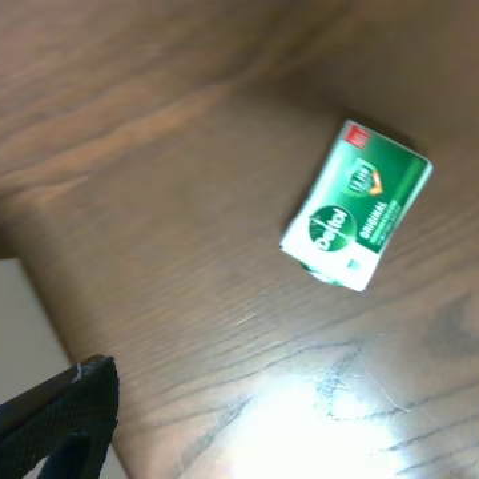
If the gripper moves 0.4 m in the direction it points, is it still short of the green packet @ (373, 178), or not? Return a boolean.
False

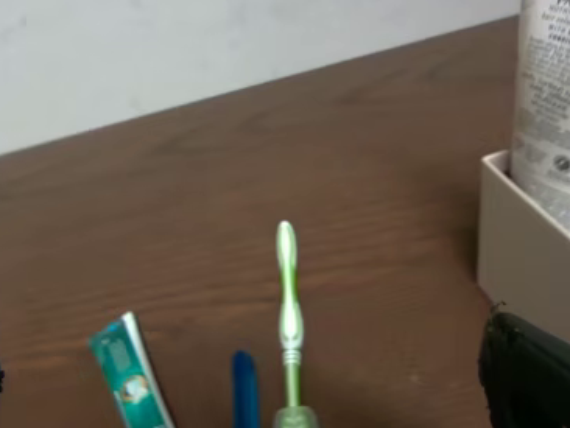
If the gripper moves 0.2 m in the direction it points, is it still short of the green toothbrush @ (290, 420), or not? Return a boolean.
False

